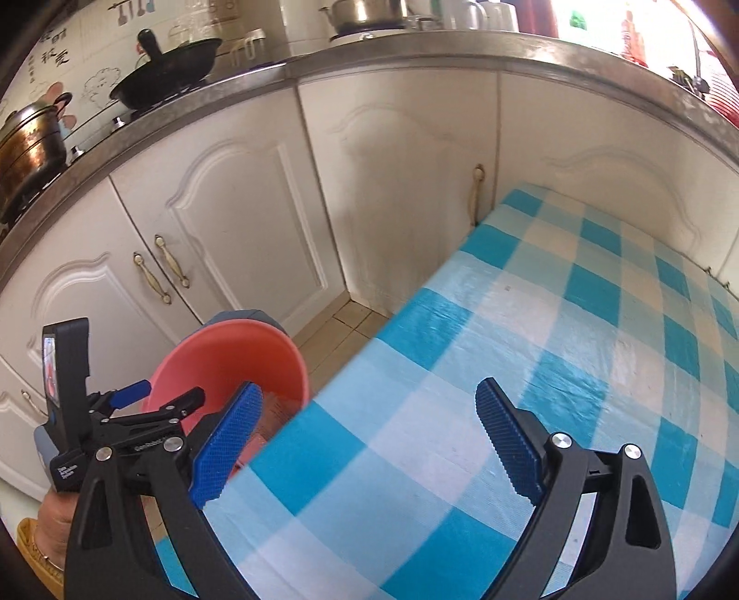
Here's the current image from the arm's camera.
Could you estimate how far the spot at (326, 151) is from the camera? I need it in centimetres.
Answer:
55.1 centimetres
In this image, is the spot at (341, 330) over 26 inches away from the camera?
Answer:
yes
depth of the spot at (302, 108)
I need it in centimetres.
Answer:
49.7 centimetres
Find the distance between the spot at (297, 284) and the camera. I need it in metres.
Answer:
0.742 metres
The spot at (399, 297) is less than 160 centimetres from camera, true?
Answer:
yes
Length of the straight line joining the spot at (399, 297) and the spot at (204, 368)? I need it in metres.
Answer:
0.528 metres
